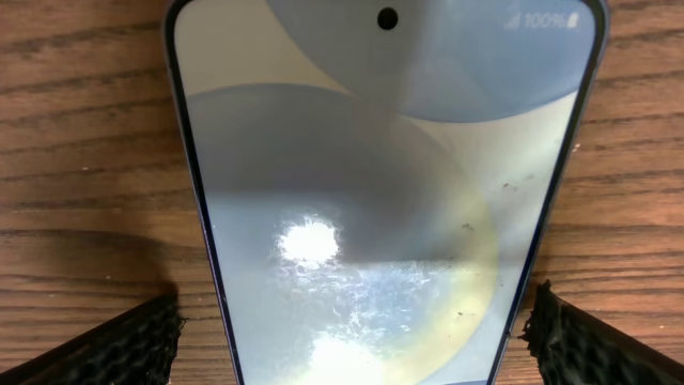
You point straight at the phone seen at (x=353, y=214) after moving 3 millimeters to the right and 35 millimeters up.
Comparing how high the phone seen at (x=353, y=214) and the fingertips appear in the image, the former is higher.
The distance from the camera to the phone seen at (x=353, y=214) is 75 millimeters.
